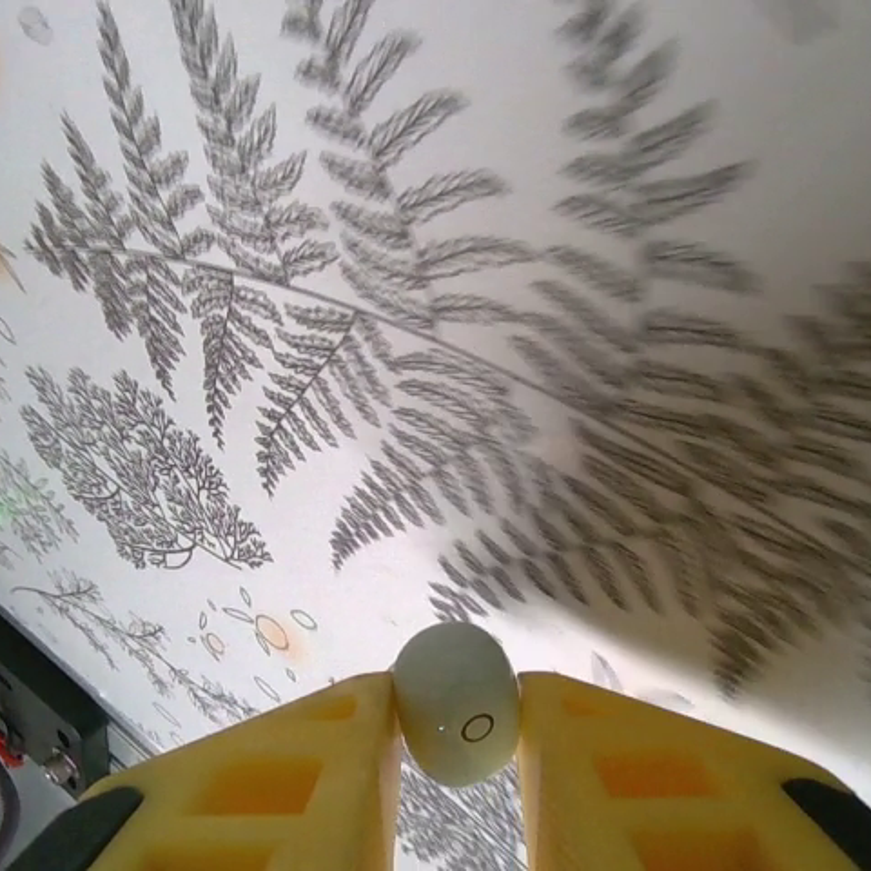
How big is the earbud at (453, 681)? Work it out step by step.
Actual span ≈ 1.9 cm
Endpoints: (444, 623), (471, 782)
Span in the image = √((471 − 444)² + (782 − 623)²) = 161 px
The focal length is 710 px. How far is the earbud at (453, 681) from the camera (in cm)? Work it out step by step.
Depth = focal length × actual span / span in the image = 710 × 1.9 / 161 = 8.4 cm
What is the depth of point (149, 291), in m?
0.12
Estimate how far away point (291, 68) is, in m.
0.09
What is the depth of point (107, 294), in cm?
12.6
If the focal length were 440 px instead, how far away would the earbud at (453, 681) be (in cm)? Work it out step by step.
Depth = focal length × actual span / span in the image = 440 × 1.9 / 161 = 5.2 cm
